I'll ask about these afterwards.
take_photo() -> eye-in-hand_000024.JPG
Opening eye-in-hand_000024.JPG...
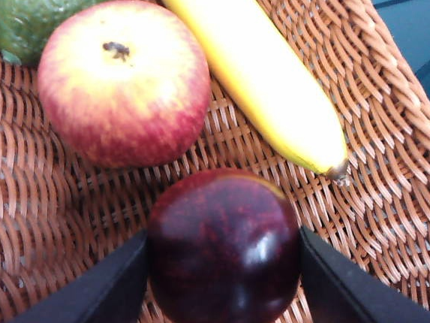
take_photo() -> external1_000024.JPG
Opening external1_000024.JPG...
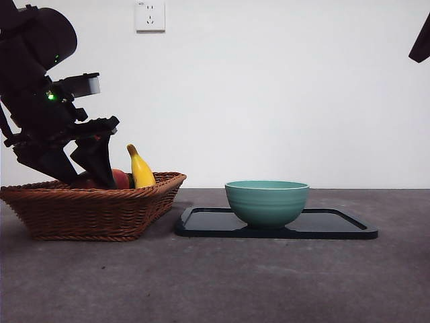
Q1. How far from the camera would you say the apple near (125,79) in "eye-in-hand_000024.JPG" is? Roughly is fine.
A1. Looks like 13 cm.

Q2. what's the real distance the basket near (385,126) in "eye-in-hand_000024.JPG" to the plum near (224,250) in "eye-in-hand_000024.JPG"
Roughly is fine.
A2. About 10 cm.

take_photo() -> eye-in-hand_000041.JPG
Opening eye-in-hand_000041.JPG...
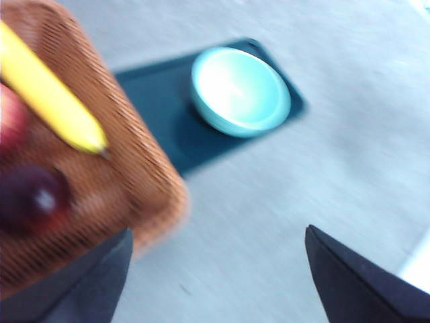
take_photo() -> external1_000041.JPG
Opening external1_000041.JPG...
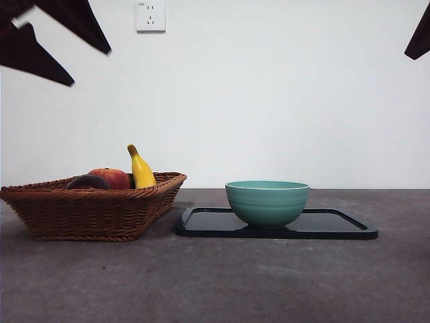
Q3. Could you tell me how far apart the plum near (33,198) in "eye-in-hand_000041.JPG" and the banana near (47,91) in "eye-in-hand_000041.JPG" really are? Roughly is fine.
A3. About 11 cm, straight-line.

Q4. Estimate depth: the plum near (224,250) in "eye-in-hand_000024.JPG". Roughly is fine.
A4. The depth is 10 cm.

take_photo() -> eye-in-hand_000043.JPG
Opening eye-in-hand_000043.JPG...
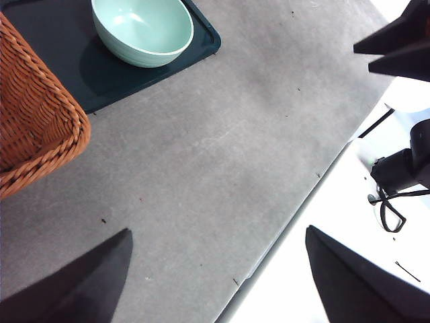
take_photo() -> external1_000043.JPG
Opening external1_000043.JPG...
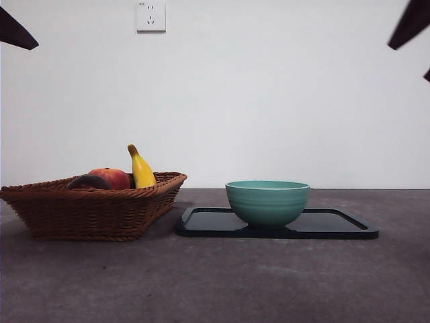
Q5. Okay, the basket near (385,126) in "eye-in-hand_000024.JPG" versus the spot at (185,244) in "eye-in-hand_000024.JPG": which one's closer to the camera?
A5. Closer: the spot at (185,244) in "eye-in-hand_000024.JPG"

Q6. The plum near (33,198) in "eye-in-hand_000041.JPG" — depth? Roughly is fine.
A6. Roughly 23 cm.

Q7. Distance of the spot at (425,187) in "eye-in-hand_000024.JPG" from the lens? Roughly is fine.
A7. Its depth is about 15 cm.

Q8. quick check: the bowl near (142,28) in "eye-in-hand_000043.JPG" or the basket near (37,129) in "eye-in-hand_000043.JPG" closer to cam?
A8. The nearer one is the basket.

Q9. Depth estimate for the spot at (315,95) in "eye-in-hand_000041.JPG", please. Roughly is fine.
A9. Roughly 51 cm from the viewpoint.

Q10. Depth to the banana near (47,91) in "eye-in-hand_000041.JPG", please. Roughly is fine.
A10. I'd say 29 cm.

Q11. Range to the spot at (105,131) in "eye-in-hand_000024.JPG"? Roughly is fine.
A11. Its depth is about 13 cm.

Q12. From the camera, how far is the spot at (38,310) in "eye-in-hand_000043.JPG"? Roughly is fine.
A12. Estimated at 7 cm.

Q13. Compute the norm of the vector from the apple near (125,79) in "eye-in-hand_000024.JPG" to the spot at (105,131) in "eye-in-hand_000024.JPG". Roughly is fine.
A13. Close to 2 cm.

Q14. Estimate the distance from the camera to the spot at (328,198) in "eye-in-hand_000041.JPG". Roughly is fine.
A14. Maybe 42 cm.

